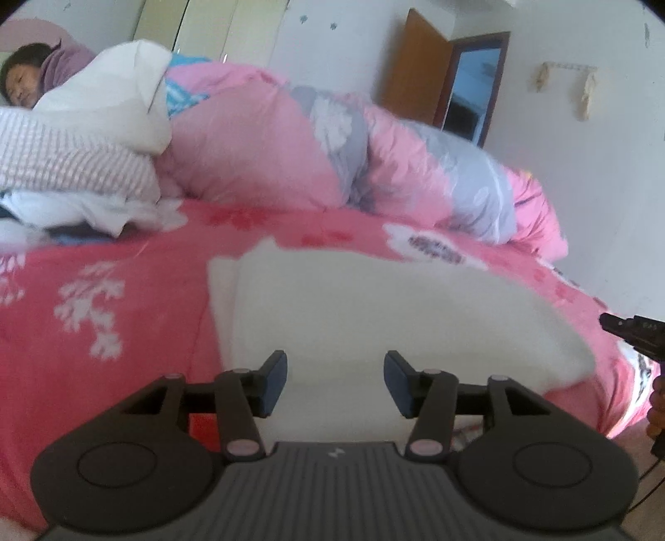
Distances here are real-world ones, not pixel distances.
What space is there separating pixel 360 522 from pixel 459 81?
337.4 centimetres

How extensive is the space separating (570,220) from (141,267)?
1946mm

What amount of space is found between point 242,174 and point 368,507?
54.8 centimetres

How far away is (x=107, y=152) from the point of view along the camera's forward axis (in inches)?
12.05

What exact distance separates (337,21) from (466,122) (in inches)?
59.17

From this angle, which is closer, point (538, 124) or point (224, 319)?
point (224, 319)

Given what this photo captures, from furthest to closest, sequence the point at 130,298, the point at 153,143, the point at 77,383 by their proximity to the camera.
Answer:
the point at 153,143, the point at 130,298, the point at 77,383

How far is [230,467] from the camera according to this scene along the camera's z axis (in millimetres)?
52

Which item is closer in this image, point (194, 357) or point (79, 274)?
point (194, 357)

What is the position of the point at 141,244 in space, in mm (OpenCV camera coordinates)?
(-241, -50, 332)

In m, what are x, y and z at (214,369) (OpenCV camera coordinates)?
(-0.085, 0.060, 0.203)

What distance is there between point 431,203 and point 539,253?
0.515 m

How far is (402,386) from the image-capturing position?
112mm

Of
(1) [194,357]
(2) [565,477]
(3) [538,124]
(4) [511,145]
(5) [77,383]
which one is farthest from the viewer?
(4) [511,145]

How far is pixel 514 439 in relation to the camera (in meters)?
0.056

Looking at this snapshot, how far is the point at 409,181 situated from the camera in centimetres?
65.9

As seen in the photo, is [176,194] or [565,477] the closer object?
[565,477]

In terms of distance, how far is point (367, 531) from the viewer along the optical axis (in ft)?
0.125

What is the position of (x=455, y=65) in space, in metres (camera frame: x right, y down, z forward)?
(1.184, -2.142, 2.297)

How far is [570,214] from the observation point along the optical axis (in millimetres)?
1380

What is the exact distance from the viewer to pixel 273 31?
5.377 feet

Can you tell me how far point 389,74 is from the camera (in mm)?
2230

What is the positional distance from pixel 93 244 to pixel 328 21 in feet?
9.047
